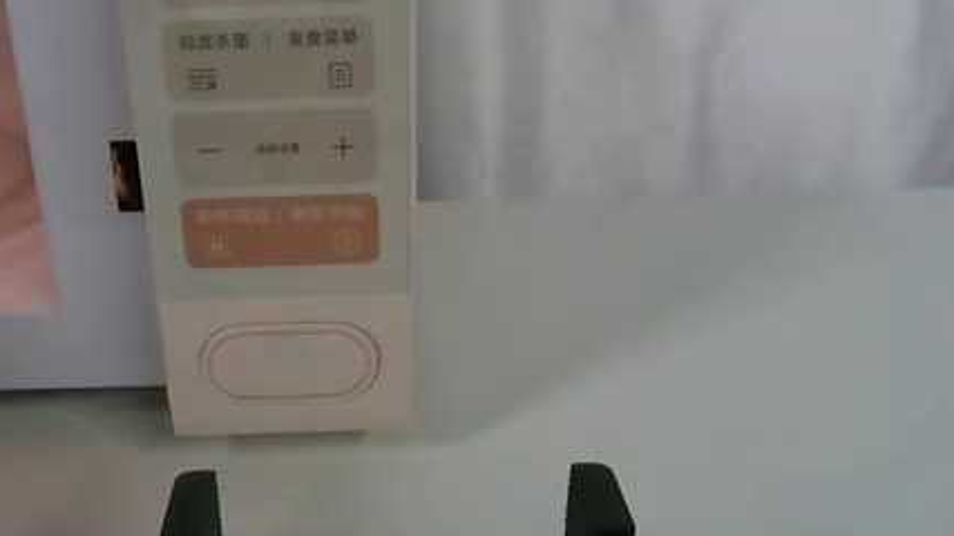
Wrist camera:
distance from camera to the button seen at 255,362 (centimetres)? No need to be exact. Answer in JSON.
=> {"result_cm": 28}
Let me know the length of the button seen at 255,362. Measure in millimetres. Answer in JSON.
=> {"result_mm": 56}
